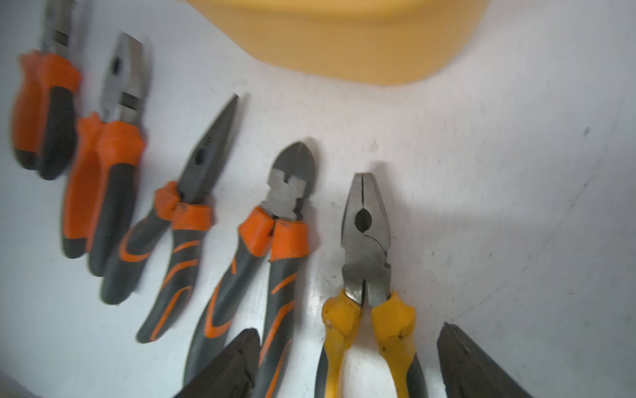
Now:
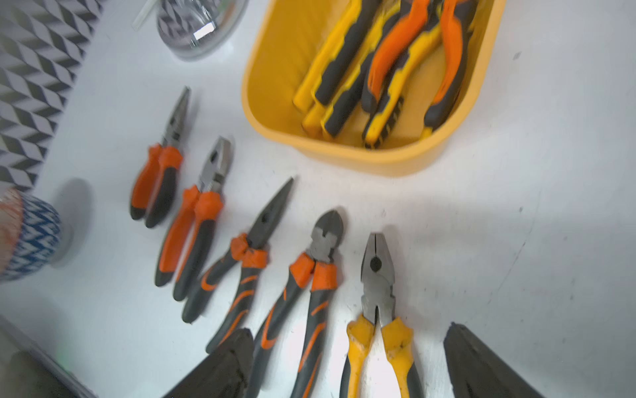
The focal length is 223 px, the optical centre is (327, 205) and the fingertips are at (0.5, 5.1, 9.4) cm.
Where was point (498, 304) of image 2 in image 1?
[537, 272]
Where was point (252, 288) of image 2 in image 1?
[194, 257]
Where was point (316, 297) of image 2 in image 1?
[278, 269]
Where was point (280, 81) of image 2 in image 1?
out of view
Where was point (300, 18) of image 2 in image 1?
out of view
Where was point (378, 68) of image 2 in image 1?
out of view
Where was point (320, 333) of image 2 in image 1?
[285, 317]
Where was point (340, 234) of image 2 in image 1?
[310, 179]
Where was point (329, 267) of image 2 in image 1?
[295, 226]
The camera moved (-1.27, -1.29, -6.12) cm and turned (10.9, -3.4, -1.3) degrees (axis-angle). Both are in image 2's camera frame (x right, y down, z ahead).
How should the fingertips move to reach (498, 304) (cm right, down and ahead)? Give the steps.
Match in image 1: (537, 272)
Lens distortion: small
Without the rotation = (537, 272) rotated by (-10.9, 3.4, 1.3) degrees = (581, 334)
Disparity in x = 581 − 498 = 83 px
Pixels from centre = 581 − 327 = 254 px
Depth = (focal length × move right − pixels from centre × move ahead) ÷ disparity = (223 × (-1.27) − 254 × (-6.12)) ÷ 83 = (-283.21 − (-1554.48)) ÷ 83 = 1271.27 ÷ 83 = 15.3 cm
Right of the camera ≈ 11.7 cm
Down from the camera ≈ 6.4 cm
Offset = (right, down, depth) − fingertips = (11.7, 6.4, 15.3) − (0.5, 5.1, 9.4) = (11.2, 1.3, 5.9) cm
If I closed now, would that point be between the fingertips? no
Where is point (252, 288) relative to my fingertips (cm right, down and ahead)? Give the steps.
Match in image 1: (194, 257)
Lens distortion: small
Without the rotation = (194, 257) rotated by (-10.9, 3.4, 1.3) degrees = (202, 299)
Disparity in x = 202 − 252 = -50 px
Pixels from centre = 202 − 327 = -125 px
Depth = (focal length × move right − pixels from centre × move ahead) ÷ disparity = (223 × (-1.27) − (-125) × (-6.12)) ÷ (-50) = (-283.21 − 765) ÷ (-50) = -1048.21 ÷ (-50) = 21.0 cm
Right of the camera ≈ -7.1 cm
Down from the camera ≈ 7.3 cm
Offset = (right, down, depth) − fingertips = (-7.1, 7.3, 21.0) − (0.5, 5.1, 9.4) = (-7.6, 2.2, 11.6) cm
If I closed now, would that point be between the fingertips? no
